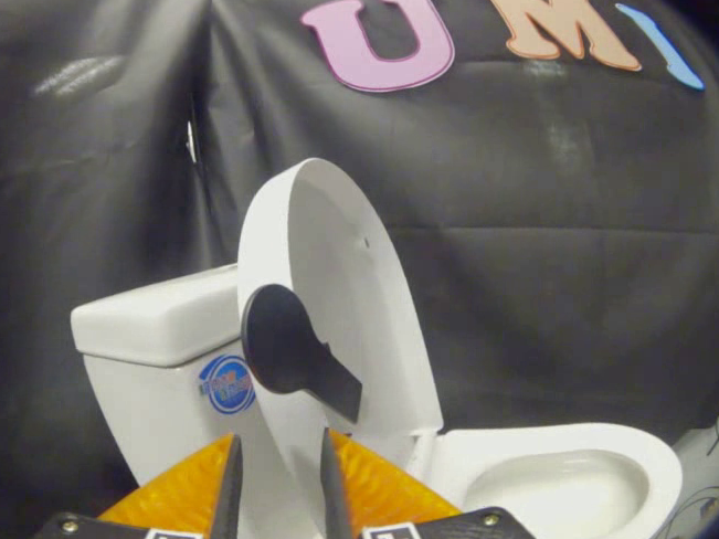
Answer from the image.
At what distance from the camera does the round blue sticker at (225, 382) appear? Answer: I'd say 0.193 meters.
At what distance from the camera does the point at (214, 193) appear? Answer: I'd say 0.681 meters.
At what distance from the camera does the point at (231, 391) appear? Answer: I'd say 0.196 meters.
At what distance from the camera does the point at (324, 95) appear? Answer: I'd say 0.738 meters.
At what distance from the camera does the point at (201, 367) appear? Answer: I'd say 0.178 meters.
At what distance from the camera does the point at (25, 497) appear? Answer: I'd say 0.272 meters.
